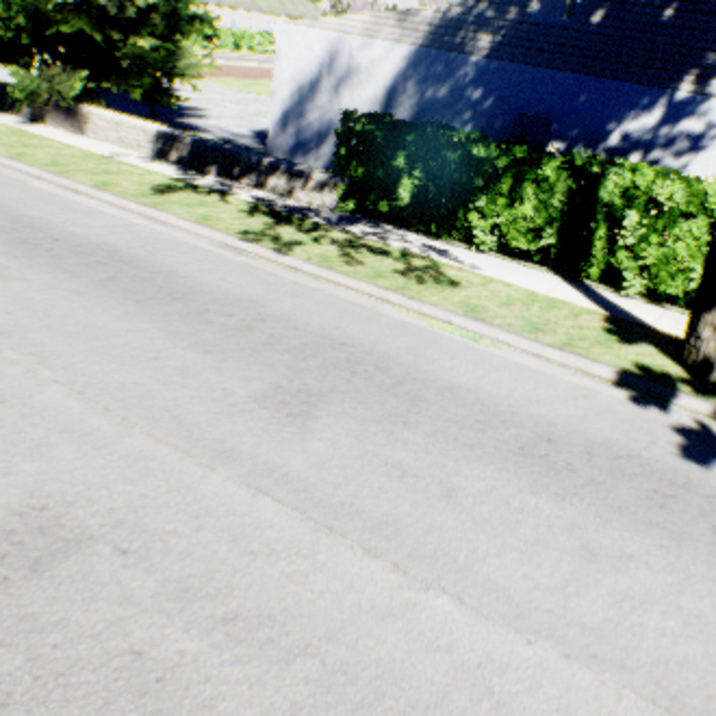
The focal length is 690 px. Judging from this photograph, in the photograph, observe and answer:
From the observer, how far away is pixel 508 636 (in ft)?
16.3

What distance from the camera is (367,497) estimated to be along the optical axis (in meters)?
6.17

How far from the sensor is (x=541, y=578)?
5459mm

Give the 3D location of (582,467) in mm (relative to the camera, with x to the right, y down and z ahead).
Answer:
(2238, 1054, 6816)

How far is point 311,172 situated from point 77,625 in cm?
1062

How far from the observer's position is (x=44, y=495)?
5.93m

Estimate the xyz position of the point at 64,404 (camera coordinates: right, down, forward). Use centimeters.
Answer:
(-266, 36, 707)

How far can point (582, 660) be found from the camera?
4.81 meters

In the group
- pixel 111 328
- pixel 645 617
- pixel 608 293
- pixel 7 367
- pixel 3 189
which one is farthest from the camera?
pixel 3 189

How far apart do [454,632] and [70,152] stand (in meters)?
14.5

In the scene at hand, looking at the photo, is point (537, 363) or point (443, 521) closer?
point (443, 521)

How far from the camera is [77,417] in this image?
22.6 ft

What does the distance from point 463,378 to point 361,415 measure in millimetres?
1566

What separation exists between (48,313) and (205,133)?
13.5 metres

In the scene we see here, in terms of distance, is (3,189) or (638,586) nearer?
(638,586)

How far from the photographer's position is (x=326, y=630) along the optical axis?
4.94 metres

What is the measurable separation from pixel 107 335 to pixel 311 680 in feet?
16.7

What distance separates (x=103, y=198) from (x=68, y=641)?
1007cm

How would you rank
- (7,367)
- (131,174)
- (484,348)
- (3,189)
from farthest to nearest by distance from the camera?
1. (131,174)
2. (3,189)
3. (484,348)
4. (7,367)

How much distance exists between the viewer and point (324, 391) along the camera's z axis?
25.3 feet

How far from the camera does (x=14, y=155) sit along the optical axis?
1511 cm

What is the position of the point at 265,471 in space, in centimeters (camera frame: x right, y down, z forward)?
(-74, 93, 639)

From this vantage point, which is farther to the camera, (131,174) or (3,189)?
(131,174)
